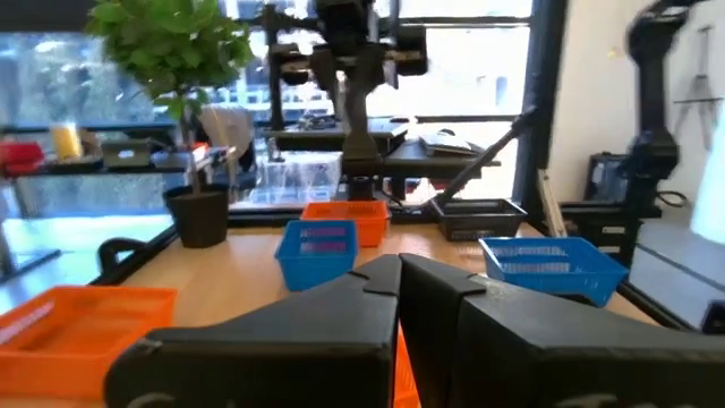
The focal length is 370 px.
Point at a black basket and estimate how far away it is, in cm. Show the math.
Pixel: (471, 219)
Edge pixels: (440, 220), (522, 220)
Size in pixels = 522 - 440 = 82 px
Physical size ≈ 15.8 cm
Depth = focal length · physical size / size in pixels = 370 · 15.8 / 82 = 71.3 cm
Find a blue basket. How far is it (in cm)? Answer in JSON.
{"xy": [539, 261], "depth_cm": 56.0}
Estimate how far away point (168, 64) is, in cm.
53.3
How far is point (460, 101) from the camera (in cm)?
301.4
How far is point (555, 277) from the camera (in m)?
0.449
